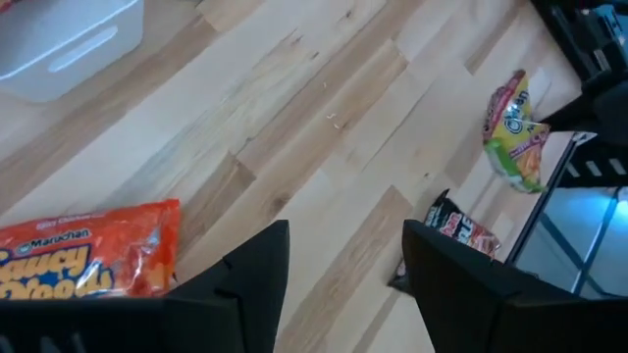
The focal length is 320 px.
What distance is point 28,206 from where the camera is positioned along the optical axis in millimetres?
266

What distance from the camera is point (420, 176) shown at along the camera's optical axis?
434mm

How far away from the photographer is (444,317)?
0.259 ft

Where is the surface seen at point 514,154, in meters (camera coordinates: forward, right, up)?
(0.343, 0.215, 0.028)

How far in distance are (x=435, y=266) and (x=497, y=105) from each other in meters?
0.34

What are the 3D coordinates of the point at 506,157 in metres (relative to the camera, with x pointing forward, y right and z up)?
(0.343, 0.207, 0.025)

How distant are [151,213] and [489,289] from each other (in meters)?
0.28

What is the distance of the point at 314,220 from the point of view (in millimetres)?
368

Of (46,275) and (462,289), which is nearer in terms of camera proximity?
(462,289)

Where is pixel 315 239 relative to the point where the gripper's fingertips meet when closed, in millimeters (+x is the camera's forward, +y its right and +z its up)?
(258, -12, -50)

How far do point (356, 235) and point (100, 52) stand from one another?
0.32 metres

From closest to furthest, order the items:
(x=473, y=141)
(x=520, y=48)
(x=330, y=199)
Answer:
(x=330, y=199) → (x=473, y=141) → (x=520, y=48)

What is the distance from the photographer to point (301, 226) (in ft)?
1.19

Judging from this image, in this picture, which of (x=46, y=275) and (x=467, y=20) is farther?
(x=467, y=20)

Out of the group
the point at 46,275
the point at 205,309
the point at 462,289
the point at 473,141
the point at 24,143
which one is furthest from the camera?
the point at 473,141

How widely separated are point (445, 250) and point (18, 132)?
1.134 ft

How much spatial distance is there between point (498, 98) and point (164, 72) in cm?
36.9

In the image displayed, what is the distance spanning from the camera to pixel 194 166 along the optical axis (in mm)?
321

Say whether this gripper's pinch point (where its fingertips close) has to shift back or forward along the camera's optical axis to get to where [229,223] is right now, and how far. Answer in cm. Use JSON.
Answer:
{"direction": "forward", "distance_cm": 22.1}

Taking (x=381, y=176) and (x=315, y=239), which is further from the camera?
(x=381, y=176)

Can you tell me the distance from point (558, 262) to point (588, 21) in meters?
1.92

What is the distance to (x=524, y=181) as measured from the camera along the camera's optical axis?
1.169 ft

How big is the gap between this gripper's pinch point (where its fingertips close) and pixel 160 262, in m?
0.22

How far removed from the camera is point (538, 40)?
1.830ft

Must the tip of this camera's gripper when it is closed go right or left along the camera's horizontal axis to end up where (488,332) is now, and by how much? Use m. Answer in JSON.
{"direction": "right", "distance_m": 0.024}

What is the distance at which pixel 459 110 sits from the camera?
18.56 inches

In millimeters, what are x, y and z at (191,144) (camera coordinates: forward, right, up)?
(321, -127, 36)
